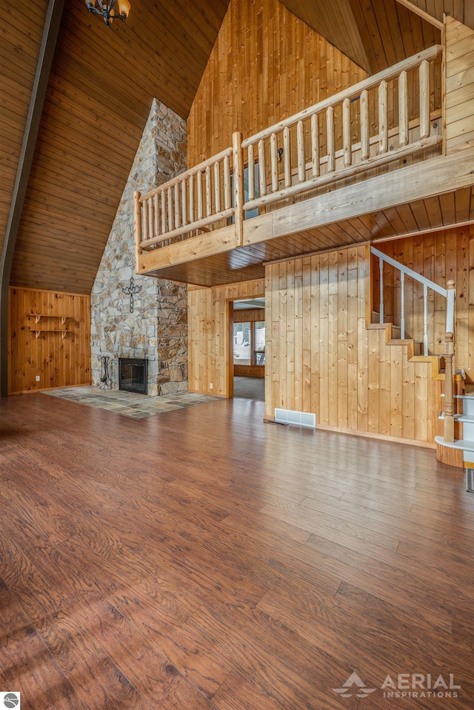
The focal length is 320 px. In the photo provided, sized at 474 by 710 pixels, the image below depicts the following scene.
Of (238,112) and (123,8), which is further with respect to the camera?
(238,112)

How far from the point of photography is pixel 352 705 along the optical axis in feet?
3.32

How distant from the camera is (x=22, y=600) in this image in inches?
56.4

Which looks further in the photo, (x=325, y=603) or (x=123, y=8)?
(x=123, y=8)

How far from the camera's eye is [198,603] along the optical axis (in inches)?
55.5

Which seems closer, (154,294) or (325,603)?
(325,603)

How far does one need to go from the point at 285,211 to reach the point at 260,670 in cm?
340

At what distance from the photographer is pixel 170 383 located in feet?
22.2

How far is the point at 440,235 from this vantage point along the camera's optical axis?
156 inches

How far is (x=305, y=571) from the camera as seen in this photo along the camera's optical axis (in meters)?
1.61

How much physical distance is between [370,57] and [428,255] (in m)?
2.66

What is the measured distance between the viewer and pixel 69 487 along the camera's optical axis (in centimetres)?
257

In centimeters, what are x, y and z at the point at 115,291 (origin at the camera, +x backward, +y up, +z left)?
(-743, 148, 282)

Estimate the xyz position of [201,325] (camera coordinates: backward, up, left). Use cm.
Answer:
(-686, 64, 75)

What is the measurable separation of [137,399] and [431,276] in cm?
523

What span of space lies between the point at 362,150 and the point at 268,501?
2.98 metres

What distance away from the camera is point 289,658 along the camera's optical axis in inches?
45.8

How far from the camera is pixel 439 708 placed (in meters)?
1.01

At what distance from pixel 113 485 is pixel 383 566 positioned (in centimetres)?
199

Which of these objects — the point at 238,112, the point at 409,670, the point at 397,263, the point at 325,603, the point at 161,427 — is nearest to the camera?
the point at 409,670

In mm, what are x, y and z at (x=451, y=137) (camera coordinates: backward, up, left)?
(-2389, 1620, -1598)

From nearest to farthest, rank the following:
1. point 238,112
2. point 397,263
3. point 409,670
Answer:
point 409,670 < point 397,263 < point 238,112

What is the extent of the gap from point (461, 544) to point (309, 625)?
1.09m
